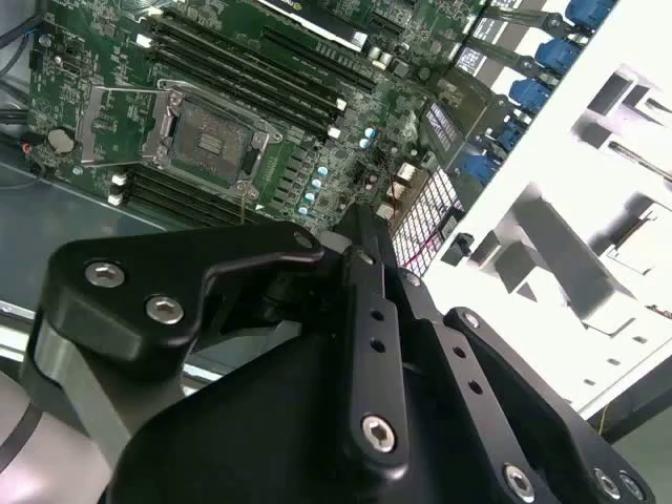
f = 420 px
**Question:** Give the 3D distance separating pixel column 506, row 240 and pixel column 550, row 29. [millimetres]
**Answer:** 230

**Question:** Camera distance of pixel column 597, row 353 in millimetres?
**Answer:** 476

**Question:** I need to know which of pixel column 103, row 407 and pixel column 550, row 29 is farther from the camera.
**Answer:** pixel column 550, row 29

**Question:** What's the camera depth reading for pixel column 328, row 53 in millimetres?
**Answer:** 302

